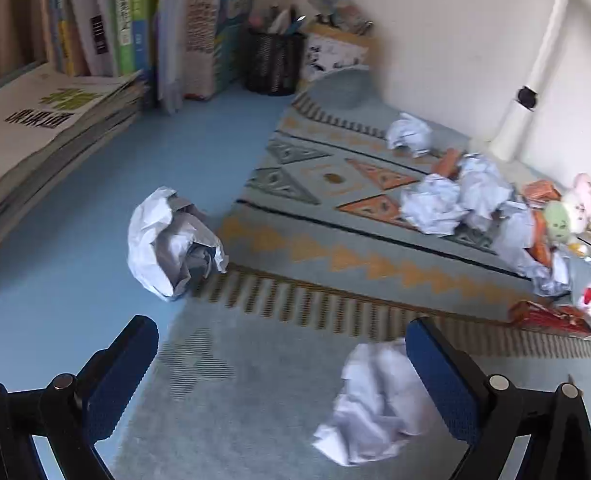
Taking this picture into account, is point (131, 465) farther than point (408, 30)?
No

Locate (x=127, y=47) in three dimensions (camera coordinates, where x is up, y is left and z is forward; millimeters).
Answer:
(236, 203, 264)

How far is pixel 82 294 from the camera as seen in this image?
0.16m

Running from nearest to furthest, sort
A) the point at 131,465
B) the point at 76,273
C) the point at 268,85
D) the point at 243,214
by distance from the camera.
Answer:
the point at 131,465
the point at 76,273
the point at 243,214
the point at 268,85

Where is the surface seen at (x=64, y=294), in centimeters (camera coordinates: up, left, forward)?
(-3.8, 15.3, 15.2)

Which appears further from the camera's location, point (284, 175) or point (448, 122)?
point (448, 122)

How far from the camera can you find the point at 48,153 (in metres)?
0.18

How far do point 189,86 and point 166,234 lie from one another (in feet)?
1.06

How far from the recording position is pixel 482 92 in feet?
1.36

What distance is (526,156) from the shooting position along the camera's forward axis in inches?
16.13

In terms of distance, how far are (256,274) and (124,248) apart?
0.10 meters

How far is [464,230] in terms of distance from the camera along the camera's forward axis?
0.27 meters

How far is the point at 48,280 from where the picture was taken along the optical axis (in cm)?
15.5

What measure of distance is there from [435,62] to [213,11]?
373 mm

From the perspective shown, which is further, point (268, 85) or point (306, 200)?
point (268, 85)

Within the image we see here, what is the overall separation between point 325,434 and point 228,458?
49 mm

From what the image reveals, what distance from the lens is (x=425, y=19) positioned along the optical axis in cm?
35.9

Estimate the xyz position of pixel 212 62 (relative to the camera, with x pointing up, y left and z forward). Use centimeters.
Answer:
(24.8, 11.3, 35.0)

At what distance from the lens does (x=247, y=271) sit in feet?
0.64

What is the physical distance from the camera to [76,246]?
0.18m

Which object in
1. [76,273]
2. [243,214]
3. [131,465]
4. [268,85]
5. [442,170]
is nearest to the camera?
[131,465]

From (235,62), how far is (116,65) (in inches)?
8.76

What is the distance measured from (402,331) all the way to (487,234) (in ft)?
0.58
